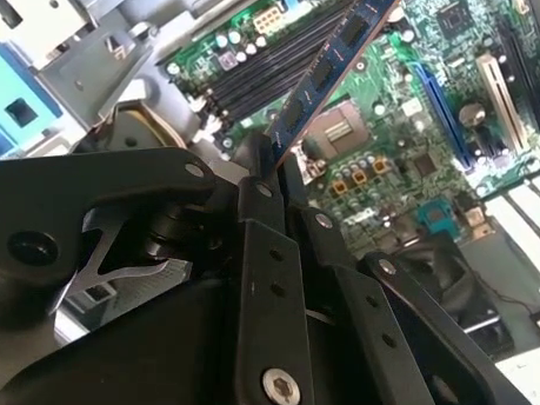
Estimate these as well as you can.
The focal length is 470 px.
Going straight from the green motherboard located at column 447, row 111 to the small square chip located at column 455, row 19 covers 6.7cm.
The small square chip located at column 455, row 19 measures 2.2cm across.
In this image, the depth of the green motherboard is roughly 35.1cm.
